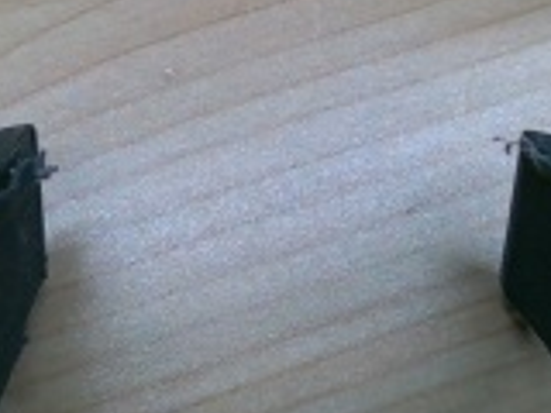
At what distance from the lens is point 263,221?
0.498 ft

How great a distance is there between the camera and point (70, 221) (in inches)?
5.58

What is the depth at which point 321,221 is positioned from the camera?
154mm

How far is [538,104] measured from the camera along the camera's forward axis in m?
0.169
